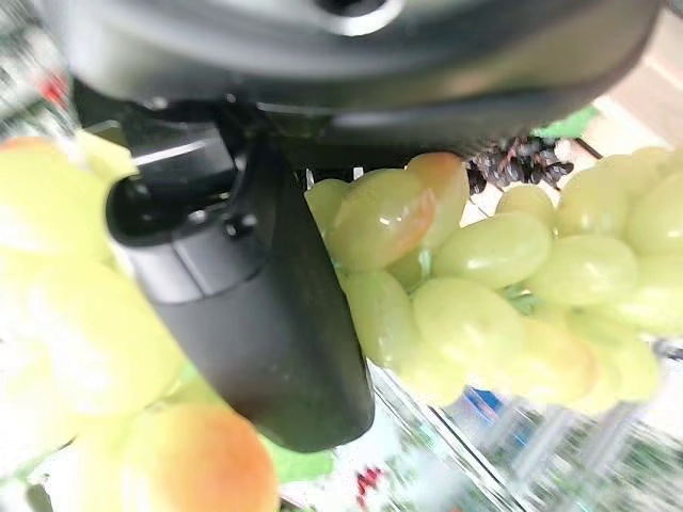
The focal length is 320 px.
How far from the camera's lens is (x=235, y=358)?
2.68 inches

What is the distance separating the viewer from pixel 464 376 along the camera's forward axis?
0.088 meters

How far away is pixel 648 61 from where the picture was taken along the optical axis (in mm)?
251

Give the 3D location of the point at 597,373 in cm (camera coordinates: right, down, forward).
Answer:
(6.8, 2.9, 8.6)

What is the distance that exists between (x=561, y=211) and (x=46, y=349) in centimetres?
14.4

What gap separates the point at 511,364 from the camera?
3.27 inches

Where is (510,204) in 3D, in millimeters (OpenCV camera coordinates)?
(57, -21, 109)

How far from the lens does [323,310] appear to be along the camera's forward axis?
7.5cm

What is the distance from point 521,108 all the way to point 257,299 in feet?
0.192

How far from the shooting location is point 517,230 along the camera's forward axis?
8.7 centimetres

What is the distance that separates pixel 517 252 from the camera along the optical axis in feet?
0.282

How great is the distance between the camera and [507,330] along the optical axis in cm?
8.2

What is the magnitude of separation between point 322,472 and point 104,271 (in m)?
0.094

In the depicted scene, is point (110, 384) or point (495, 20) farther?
point (110, 384)

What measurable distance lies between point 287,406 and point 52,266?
0.063 meters

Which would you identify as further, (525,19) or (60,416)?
(60,416)

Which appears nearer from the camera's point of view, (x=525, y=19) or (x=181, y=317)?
(x=525, y=19)
